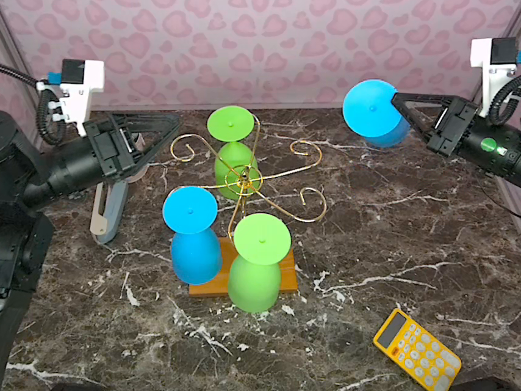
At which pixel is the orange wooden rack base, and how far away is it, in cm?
(288, 272), 91.8 cm
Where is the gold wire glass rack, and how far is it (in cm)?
(247, 179), 68.7 cm
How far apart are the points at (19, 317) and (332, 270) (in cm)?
65.2
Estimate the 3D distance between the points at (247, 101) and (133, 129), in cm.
71.4
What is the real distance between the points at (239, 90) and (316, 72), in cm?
20.6
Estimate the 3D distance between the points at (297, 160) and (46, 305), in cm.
63.0
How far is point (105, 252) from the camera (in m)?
0.96
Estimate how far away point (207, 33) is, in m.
1.09
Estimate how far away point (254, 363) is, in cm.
82.6
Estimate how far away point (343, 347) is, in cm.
84.1
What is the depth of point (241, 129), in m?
0.72
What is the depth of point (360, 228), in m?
1.00
